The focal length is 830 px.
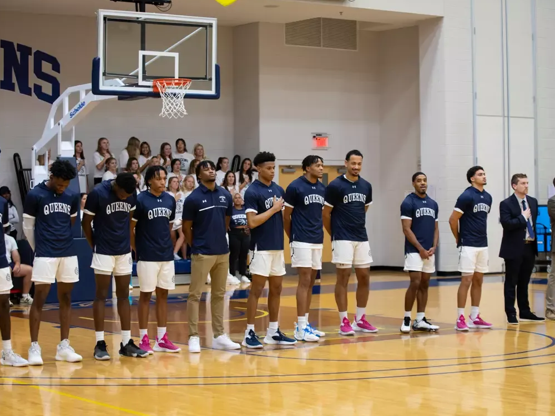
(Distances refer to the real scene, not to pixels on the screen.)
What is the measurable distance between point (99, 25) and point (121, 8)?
17.8 feet

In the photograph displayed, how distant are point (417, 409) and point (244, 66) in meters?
14.0

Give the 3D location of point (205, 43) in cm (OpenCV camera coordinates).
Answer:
(-107, -242, 1219)

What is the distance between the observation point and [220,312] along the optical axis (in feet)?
29.5

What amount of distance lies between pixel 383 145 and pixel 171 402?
576 inches

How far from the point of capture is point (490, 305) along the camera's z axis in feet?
41.3

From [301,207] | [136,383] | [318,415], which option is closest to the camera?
[318,415]

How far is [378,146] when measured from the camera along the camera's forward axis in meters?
20.3

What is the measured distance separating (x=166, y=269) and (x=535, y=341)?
13.5 ft

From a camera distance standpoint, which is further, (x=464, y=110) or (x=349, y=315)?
(x=464, y=110)

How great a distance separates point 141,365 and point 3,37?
11.4m

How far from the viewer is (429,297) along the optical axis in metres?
13.9

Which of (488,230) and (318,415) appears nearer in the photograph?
(318,415)

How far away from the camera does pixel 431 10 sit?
17907 mm

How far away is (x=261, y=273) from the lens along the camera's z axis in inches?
358

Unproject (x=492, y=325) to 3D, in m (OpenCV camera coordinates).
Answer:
(2.68, 1.47, 10.36)

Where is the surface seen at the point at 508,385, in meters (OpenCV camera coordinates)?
(1.91, 1.46, 6.85)

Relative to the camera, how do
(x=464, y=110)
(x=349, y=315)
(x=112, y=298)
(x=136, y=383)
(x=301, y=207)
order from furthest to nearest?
(x=464, y=110)
(x=112, y=298)
(x=349, y=315)
(x=301, y=207)
(x=136, y=383)

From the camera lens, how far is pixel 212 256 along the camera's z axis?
29.0 feet

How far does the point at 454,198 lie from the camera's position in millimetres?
18054

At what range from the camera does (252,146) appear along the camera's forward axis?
18856mm

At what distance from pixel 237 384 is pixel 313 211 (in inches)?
117

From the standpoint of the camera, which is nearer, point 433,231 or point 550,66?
point 433,231
